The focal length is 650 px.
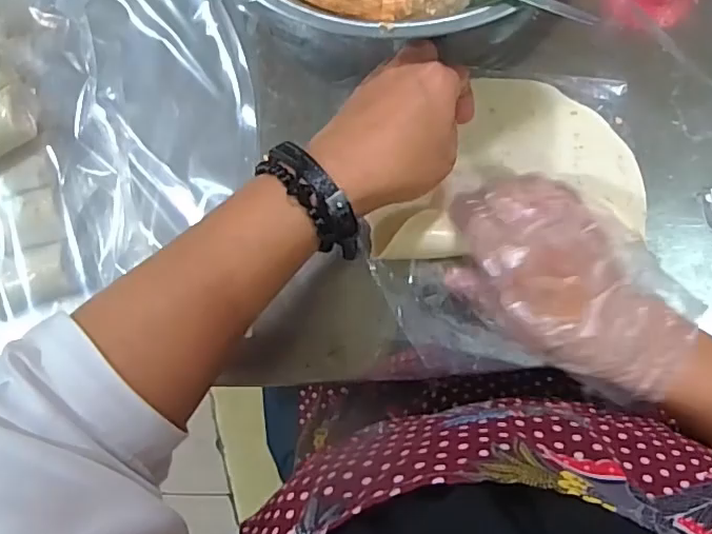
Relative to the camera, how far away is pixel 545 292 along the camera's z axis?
0.32 metres

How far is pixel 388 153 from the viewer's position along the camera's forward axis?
1.053 ft

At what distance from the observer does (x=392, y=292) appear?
39.5 centimetres

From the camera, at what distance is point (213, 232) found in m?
0.30

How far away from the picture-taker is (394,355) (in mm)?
404

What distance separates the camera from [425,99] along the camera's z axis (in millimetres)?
326

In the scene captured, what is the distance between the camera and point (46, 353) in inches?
10.63
